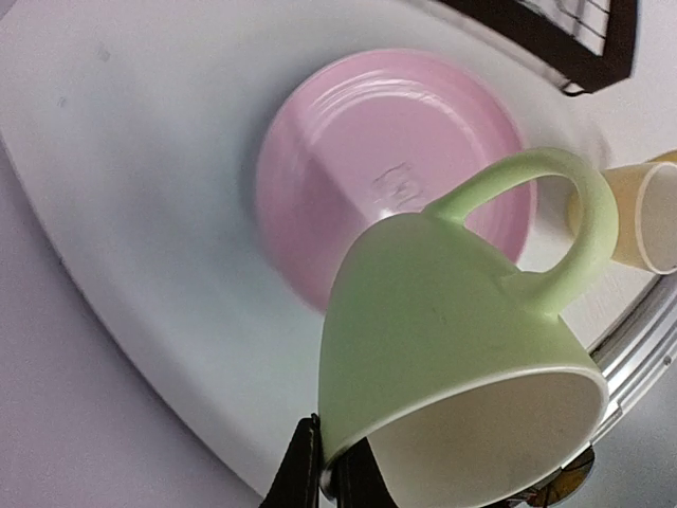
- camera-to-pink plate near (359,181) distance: 0.252 meters.
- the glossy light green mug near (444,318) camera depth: 0.074 meters.
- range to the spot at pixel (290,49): 0.263 meters.
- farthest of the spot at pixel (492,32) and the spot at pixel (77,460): The spot at pixel (492,32).
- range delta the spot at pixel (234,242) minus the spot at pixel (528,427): 0.182 meters.
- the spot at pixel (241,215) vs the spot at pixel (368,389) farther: The spot at pixel (241,215).
